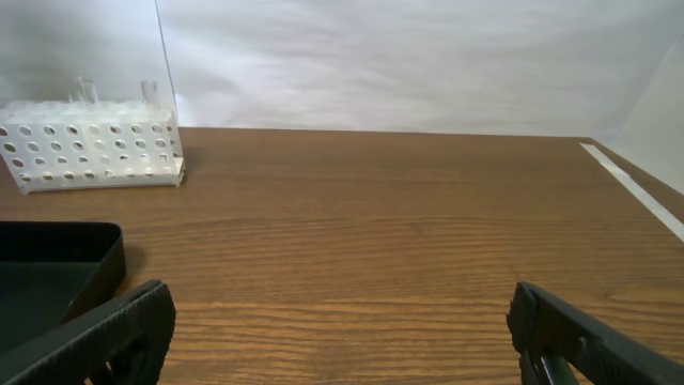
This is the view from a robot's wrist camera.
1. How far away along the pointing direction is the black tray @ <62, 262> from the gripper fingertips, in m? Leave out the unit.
0.150
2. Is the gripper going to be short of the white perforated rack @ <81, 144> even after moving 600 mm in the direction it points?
Nope.
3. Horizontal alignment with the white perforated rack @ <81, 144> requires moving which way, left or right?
left
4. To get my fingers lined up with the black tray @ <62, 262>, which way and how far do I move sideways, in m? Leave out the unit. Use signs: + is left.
+0.272
